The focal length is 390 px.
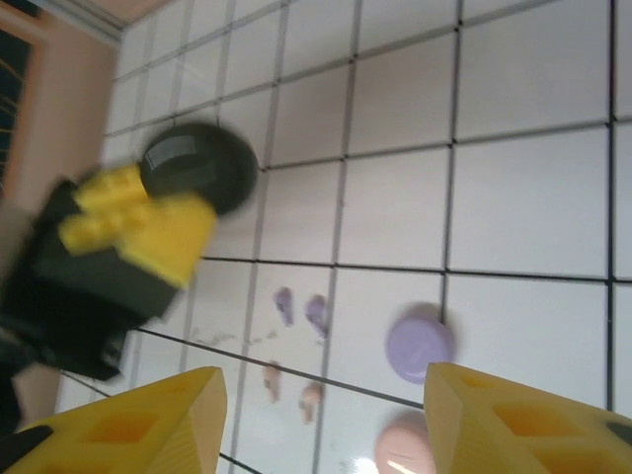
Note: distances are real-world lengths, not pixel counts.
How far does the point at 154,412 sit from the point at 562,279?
0.257 meters

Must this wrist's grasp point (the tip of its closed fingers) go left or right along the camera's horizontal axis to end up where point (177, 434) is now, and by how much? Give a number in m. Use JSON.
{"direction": "left", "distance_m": 0.025}

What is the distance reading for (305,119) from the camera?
399 mm

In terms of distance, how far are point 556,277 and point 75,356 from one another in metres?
0.275

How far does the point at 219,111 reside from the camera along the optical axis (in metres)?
0.489

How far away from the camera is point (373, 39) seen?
36.4 centimetres

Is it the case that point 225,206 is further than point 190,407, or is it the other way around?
point 225,206

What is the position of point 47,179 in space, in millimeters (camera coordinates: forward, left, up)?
(662, 459, 106)

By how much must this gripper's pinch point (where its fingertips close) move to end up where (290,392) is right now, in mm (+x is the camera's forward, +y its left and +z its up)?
(263, 25, -104)

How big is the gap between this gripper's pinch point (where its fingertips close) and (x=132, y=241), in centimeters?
10.0

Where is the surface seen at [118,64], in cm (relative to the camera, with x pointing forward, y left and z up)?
(69.3, 35.4, 31.6)

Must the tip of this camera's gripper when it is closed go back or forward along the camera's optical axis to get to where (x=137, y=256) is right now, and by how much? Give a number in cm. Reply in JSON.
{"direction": "forward", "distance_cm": 5.9}

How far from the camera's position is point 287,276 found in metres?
0.381

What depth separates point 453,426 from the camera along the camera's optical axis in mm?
74

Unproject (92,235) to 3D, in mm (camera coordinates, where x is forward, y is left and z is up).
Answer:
(160, 92, 2)

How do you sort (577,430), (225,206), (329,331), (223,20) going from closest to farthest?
(577,430), (225,206), (329,331), (223,20)

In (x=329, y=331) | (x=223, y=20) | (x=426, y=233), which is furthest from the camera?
(x=223, y=20)

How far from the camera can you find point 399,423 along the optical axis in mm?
289

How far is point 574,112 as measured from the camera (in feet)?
0.843

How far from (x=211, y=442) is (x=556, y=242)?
0.249 m

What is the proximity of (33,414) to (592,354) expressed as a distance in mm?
794

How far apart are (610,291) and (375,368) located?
168 mm

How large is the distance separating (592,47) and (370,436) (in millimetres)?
319

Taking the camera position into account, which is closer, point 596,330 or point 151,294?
point 151,294

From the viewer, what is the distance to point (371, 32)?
36.7 centimetres

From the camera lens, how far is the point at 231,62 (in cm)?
49.1

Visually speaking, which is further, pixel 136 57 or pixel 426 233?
pixel 136 57
